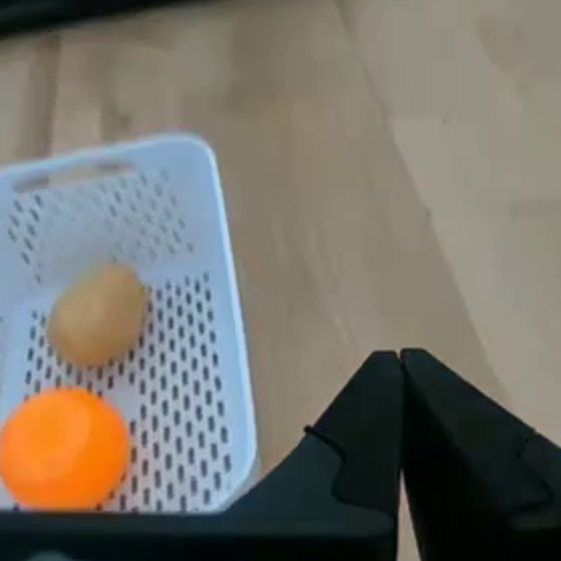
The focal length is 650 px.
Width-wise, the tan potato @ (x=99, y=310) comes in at 5.1 cm.
